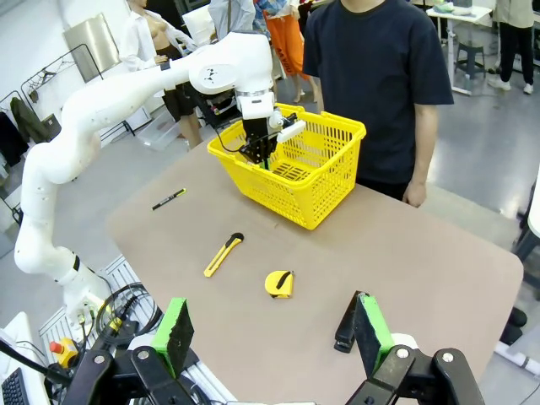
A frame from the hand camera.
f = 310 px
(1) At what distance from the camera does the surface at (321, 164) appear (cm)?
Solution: Somewhere near 86.6 centimetres.
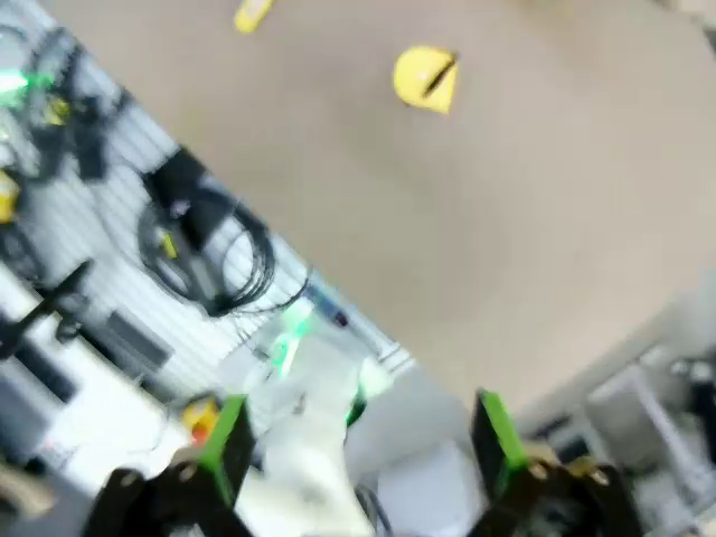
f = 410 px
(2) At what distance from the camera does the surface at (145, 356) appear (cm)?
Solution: Somewhere near 70.8 centimetres.
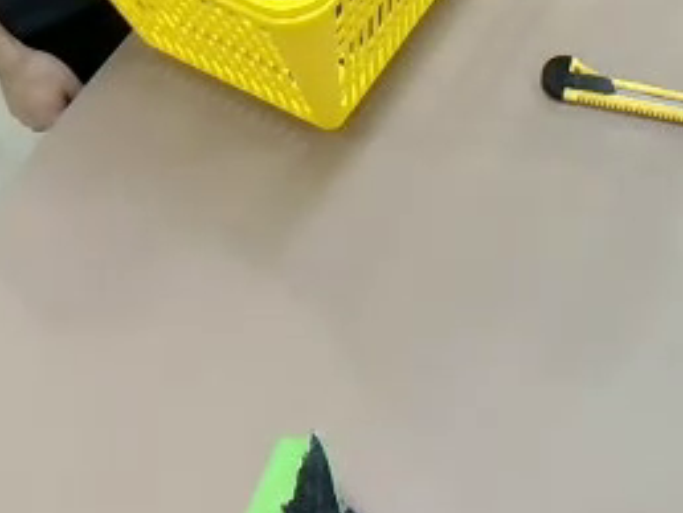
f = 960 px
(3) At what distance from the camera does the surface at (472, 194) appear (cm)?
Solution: Somewhere near 65.6 centimetres.
